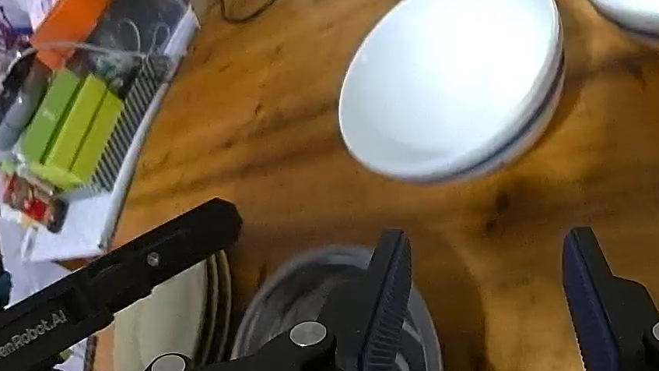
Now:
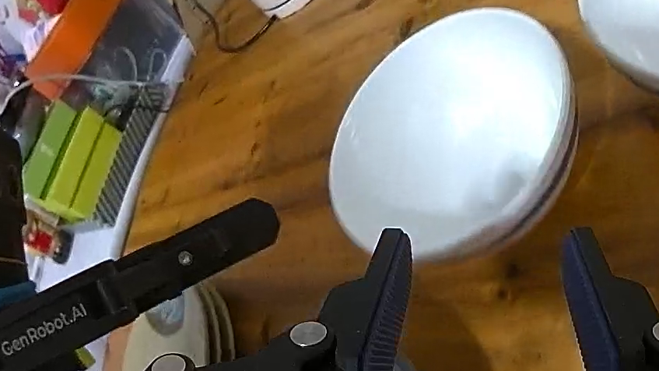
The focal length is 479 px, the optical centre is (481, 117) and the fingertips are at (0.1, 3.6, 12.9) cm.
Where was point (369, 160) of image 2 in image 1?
[373, 103]
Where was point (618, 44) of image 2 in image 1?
out of view
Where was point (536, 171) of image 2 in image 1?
[523, 103]
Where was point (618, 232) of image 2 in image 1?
[599, 165]
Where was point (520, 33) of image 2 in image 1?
out of view
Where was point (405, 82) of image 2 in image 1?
[407, 32]
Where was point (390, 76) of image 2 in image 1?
[393, 29]
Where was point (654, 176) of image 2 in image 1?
[633, 118]
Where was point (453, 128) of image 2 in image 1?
[450, 71]
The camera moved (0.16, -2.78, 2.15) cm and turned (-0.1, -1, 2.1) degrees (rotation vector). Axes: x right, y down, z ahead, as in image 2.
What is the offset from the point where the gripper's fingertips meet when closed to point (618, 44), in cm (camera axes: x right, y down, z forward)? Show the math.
In image 1: out of view, so can't triangulate
Depth by eye ≈ 16.7 cm
Right of the camera ≈ 5.0 cm
Down from the camera ≈ -2.6 cm
From the fingertips = (right, down, depth) − fingertips = (5.0, -2.6, 16.7) − (0.1, 3.6, 12.9) = (4.9, -6.2, 3.8) cm
If I closed now, would that point be between the fingertips? no
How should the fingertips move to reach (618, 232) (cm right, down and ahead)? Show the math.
In image 1: (599, 165)
Lens distortion: small
Without the rotation = (599, 165) rotated by (0.1, 1, -2.1) degrees = (610, 160)
Parallax in y = 160 − 232 = -72 px
Pixels from centre = 160 − 117 = 43 px
Depth = (focal length × move down − pixels from centre × move ahead) / parallax = (479 × (-2.78) − 43 × 2.15) / (-72) = (-1331.62 − 92.45) / (-72) = -1424.07 / (-72) = 19.8 cm
Right of the camera ≈ 6.0 cm
Down from the camera ≈ 5.0 cm
From the fingertips = (right, down, depth) − fingertips = (6.0, 5.0, 19.8) − (0.1, 3.6, 12.9) = (5.9, 1.4, 6.9) cm
If I closed now, would that point be between the fingertips? no
